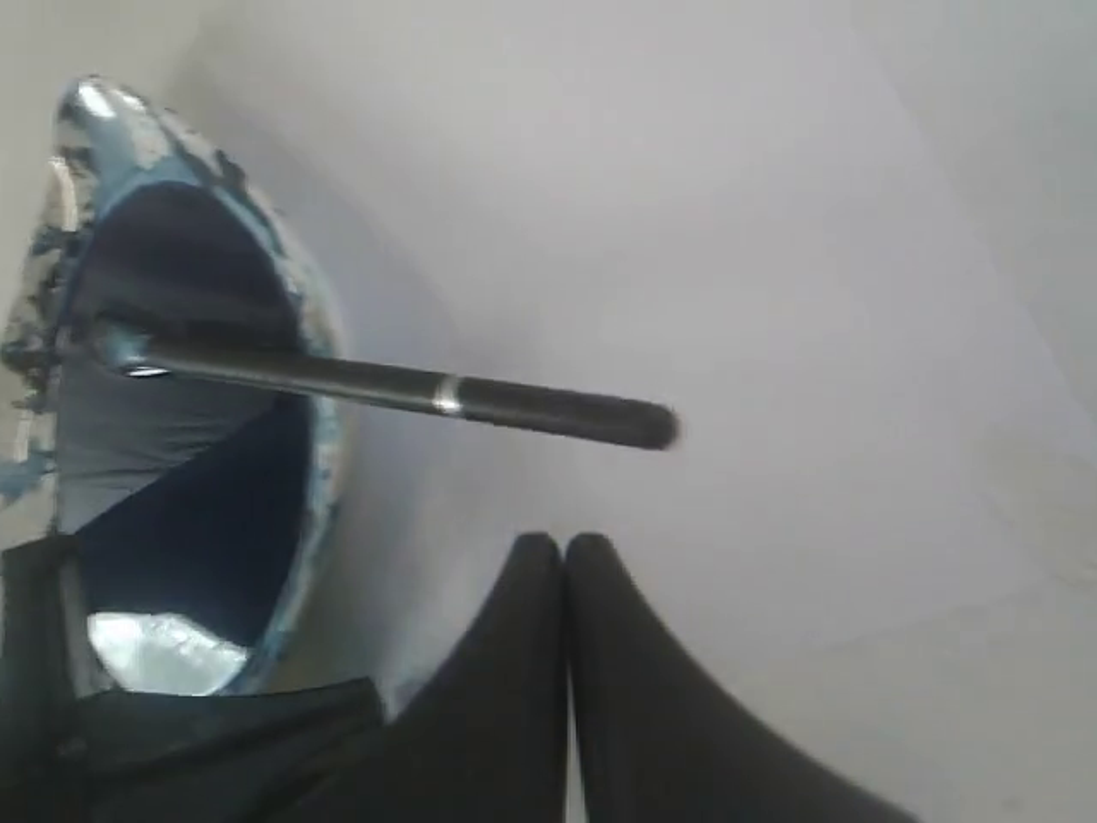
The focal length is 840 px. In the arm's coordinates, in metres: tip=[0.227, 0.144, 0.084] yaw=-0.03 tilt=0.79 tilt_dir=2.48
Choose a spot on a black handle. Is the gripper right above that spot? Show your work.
Black handle: at (638, 424)
Going straight down, the gripper lands at: (791, 557)
Error right in the picture ~ -0.005 m
Error up in the picture ~ 0.028 m
Picture right, in the arm's axes = (cos(yaw), sin(yaw)) = (cos(-0.03), sin(-0.03)) = (1.000, -0.030)
Picture up, in the arm's axes = (-sin(yaw), cos(yaw)) = (0.030, 1.000)
Move = error right * picture right + error up * picture up = -0.005 * (1.000, -0.030) + 0.028 * (0.030, 1.000) = (-0.004, 0.028) m
Target = tip + move = (0.227, 0.144) + (-0.004, 0.028) = (0.223, 0.172) m
Length of the move = sqrt((-0.004)**2 + 0.028**2) = 0.028 m
Lined up (within 0.02 m)? 0.028 >= 0.02, so no
